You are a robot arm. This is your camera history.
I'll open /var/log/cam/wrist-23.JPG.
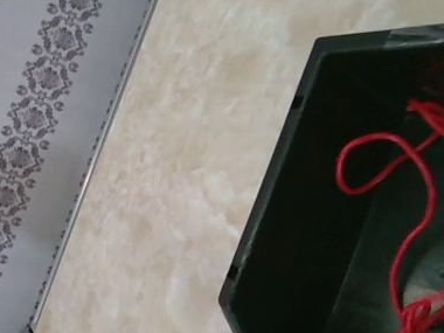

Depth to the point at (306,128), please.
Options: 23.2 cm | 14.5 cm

23.2 cm

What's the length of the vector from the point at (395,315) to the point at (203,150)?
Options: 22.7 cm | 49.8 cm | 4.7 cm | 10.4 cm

22.7 cm

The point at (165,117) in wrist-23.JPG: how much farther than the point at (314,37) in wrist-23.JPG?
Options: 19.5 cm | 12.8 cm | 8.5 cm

12.8 cm

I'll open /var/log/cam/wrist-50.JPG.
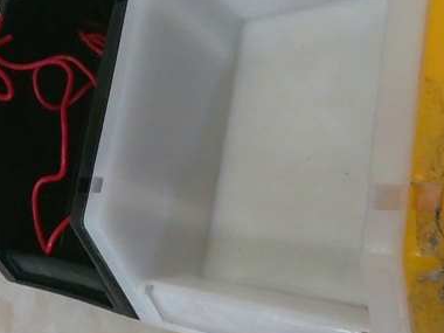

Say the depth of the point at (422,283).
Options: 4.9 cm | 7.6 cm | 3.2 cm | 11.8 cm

11.8 cm

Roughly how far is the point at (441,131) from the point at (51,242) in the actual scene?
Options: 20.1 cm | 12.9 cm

20.1 cm

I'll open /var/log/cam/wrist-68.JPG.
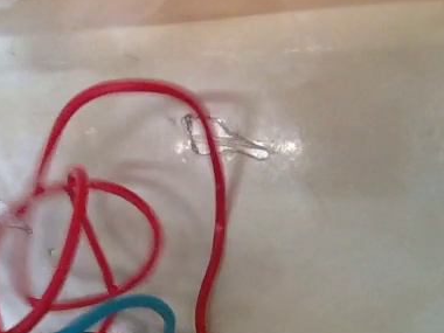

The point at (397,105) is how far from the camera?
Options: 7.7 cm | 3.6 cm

7.7 cm

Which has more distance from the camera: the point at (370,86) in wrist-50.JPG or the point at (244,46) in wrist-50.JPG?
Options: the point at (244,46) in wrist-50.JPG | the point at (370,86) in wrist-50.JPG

the point at (244,46) in wrist-50.JPG

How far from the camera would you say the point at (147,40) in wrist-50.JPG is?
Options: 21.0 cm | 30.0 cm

21.0 cm

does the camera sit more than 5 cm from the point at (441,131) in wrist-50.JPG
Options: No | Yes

Yes

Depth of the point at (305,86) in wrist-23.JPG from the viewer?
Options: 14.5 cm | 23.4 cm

23.4 cm

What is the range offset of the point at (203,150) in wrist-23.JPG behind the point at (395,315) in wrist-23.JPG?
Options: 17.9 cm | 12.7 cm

17.9 cm

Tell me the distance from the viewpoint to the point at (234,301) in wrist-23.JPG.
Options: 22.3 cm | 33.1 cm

22.3 cm

